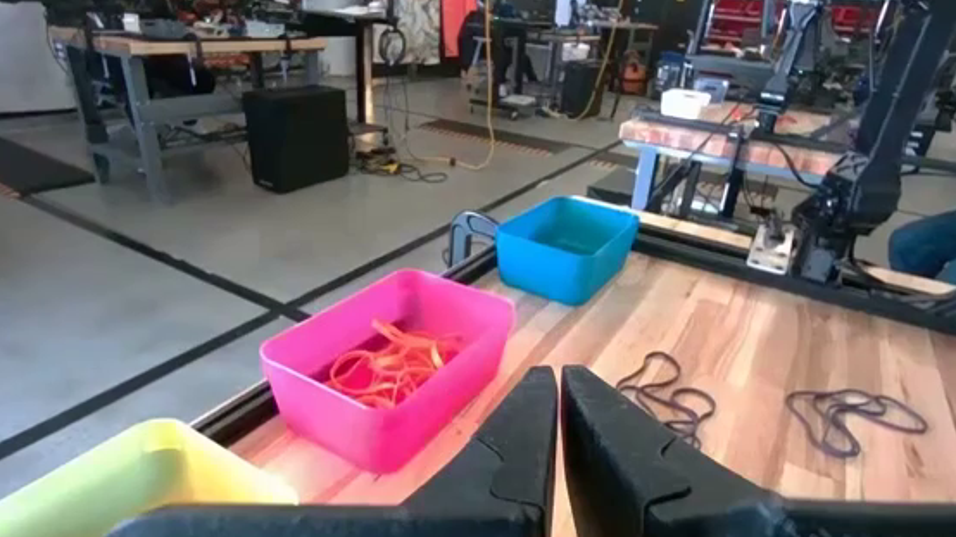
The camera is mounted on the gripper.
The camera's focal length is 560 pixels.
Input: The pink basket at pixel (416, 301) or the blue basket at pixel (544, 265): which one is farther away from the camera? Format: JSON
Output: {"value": "blue basket"}
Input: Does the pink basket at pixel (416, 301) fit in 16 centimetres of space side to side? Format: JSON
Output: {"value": false}
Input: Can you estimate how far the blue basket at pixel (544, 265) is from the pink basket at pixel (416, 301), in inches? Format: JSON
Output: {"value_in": 6.3}
